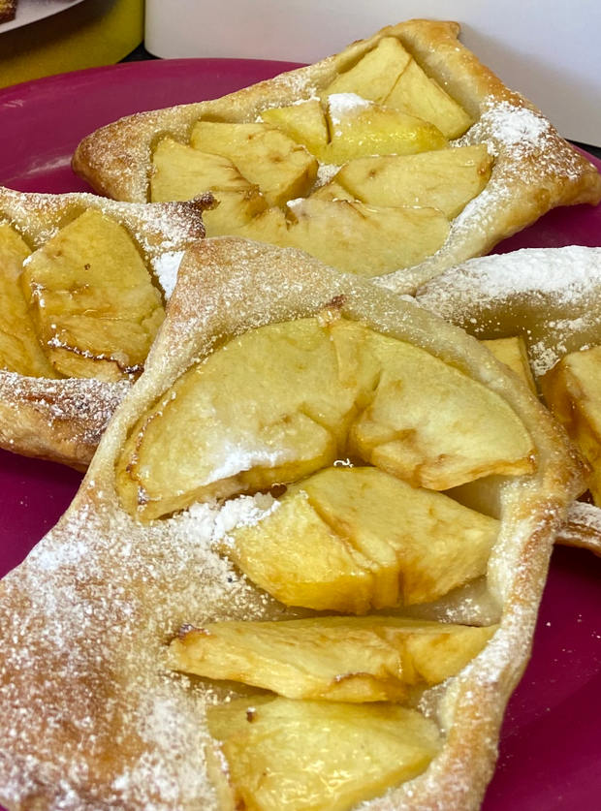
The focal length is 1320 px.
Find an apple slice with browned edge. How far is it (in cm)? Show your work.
Pixel: (332, 656)
Endpoints: (169, 653), (480, 650)
Size in the image = √((480 - 169)² + (653 - 650)²) = 311 px
Real size ≈ 4.5 cm
Distance from the camera = focal length · real size / size in the image = 1320 · 4.5 / 311 = 19.1 cm
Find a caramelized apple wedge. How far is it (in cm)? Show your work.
Pixel: (315, 418)
Endpoints: (132, 432), (504, 403)
Size in the image = √((504 - 132)² + (432 - 403)²) = 373 px
Real size ≈ 6.0 cm
Distance from the camera = focal length · real size / size in the image = 1320 · 6.0 / 373 = 21.2 cm
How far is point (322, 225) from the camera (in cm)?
26.4
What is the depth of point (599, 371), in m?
0.240
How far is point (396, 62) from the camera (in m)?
0.307
